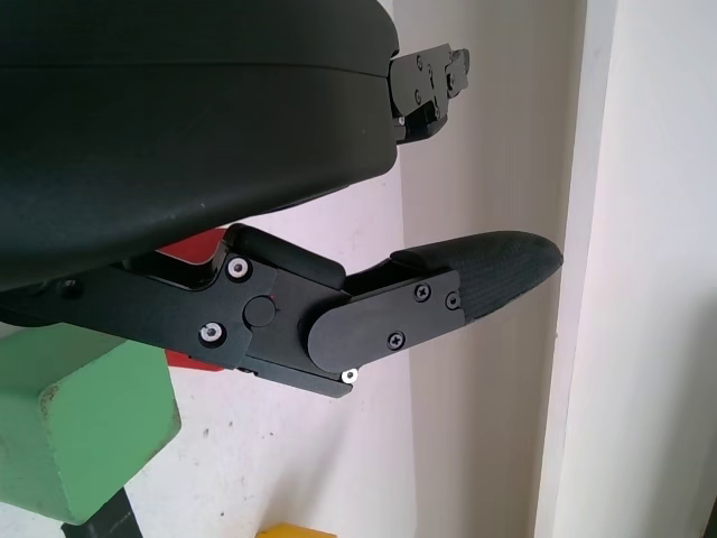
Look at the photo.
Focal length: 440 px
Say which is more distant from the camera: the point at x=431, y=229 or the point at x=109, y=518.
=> point at x=431, y=229
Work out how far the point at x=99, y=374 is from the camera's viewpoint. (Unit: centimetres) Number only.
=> 13.4
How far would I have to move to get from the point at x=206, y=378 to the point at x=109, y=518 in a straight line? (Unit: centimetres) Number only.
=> 8.6
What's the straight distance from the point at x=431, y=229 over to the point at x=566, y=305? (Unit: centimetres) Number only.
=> 21.0
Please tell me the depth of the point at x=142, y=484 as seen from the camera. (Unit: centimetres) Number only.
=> 21.5
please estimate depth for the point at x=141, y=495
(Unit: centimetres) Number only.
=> 21.4
